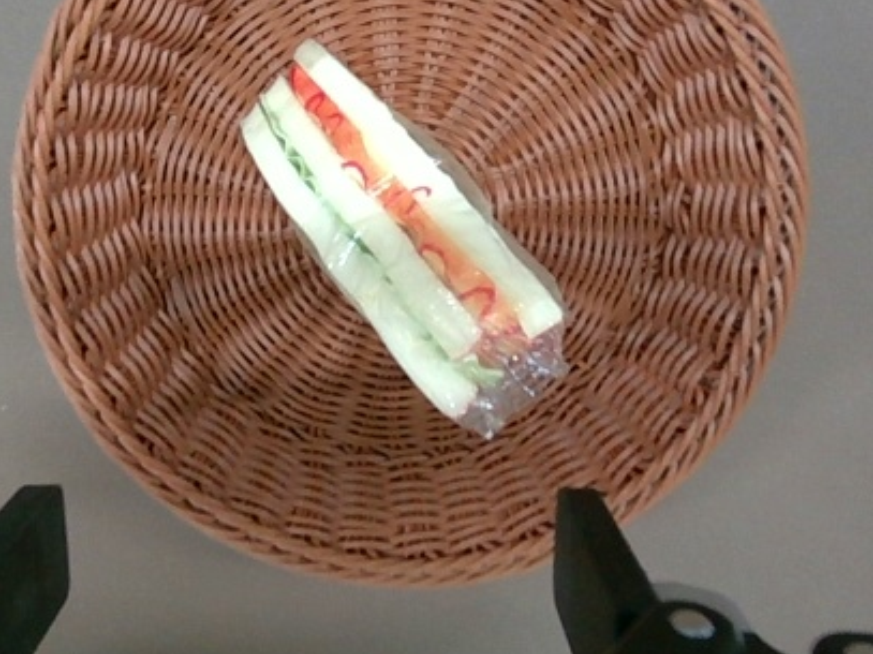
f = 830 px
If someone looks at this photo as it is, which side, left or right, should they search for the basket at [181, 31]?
left
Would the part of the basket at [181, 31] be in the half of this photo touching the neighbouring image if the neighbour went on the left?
yes
